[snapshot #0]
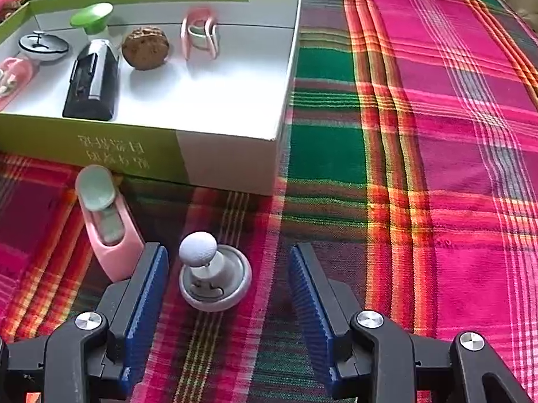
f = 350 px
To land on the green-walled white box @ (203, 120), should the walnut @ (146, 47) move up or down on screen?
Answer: down
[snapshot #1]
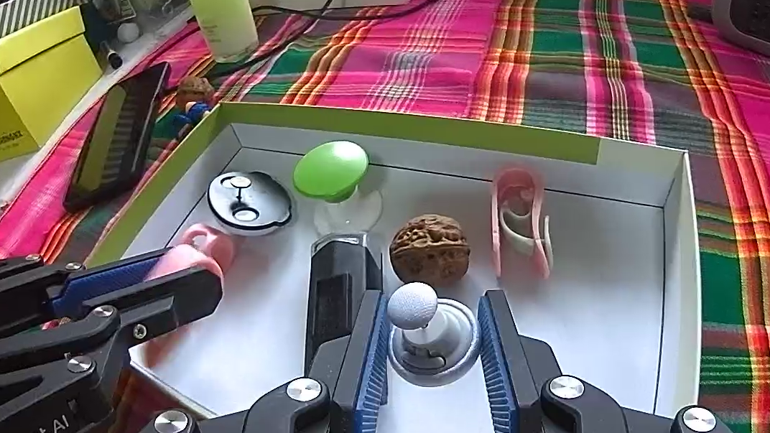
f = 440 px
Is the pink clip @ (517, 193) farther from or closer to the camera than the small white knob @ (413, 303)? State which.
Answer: farther
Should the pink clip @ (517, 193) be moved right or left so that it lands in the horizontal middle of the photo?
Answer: left
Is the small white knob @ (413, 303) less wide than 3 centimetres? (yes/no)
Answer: Yes.
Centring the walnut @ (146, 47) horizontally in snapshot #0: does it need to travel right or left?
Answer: right
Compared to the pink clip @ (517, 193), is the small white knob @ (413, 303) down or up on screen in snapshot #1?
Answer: down
